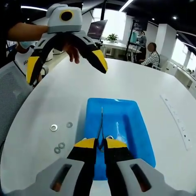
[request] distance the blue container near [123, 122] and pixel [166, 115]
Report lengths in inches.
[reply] 7.7 inches
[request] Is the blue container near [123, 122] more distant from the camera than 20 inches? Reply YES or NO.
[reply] NO
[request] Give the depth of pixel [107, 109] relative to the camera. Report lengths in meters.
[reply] 0.218 meters
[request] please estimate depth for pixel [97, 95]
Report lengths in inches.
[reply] 11.5 inches
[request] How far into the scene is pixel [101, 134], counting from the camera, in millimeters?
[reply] 186 millimeters
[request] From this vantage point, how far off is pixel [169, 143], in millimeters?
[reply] 161 millimeters
